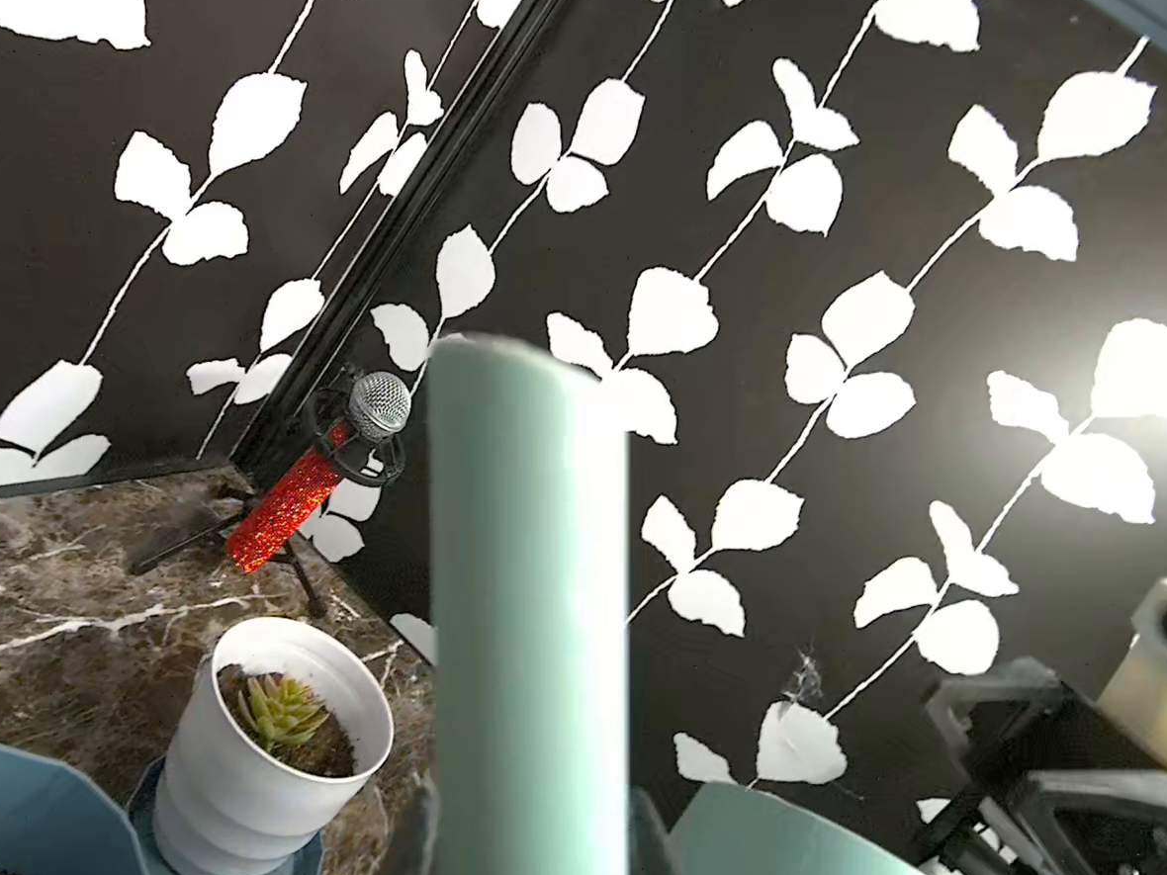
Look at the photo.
Width of the white ribbed pot greater than 20 cm? Yes or no? no
